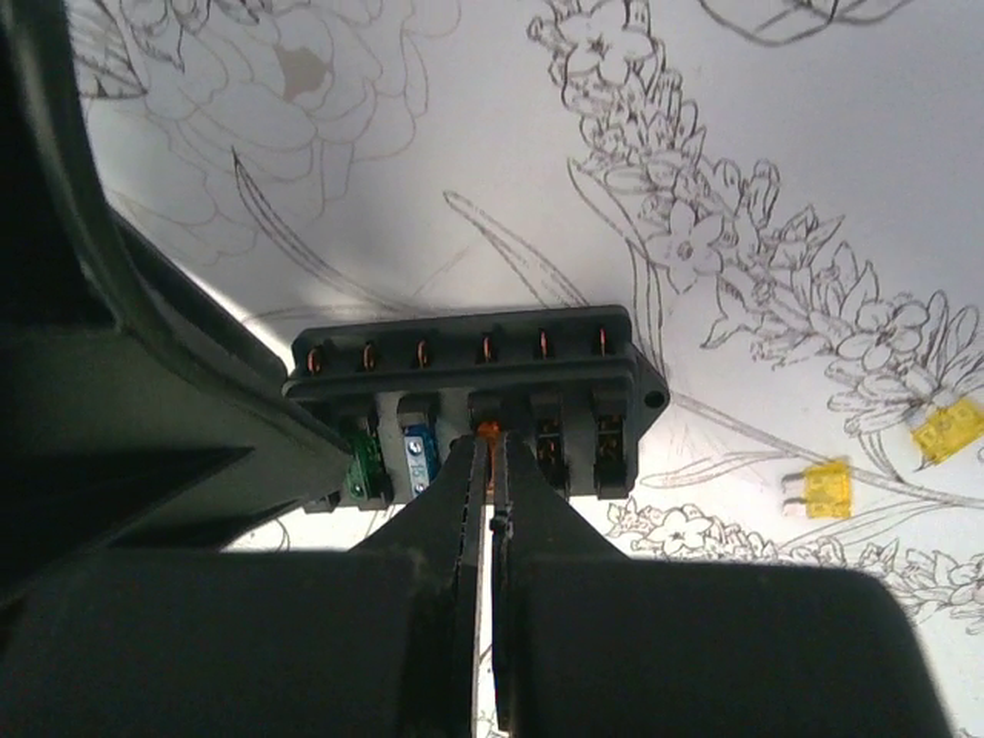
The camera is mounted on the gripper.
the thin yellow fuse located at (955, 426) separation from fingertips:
14.0 centimetres
